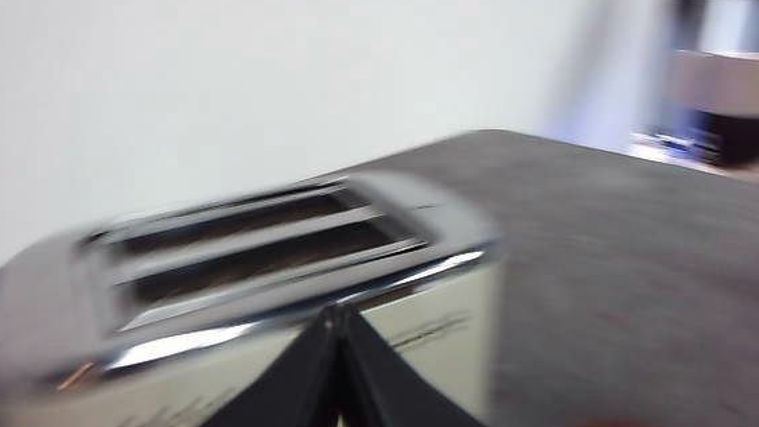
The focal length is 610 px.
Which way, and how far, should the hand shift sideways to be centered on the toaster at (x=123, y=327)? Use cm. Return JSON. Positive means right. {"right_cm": -8.5}
